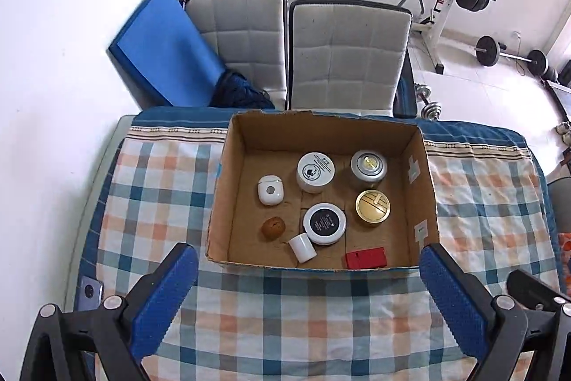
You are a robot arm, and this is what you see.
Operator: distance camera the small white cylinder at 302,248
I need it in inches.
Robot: 16.6
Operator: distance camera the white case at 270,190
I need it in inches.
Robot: 18.9
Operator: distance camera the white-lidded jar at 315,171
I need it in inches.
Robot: 18.9
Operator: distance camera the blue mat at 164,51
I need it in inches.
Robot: 26.8
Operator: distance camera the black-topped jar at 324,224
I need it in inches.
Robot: 17.7
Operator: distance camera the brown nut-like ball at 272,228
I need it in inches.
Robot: 17.1
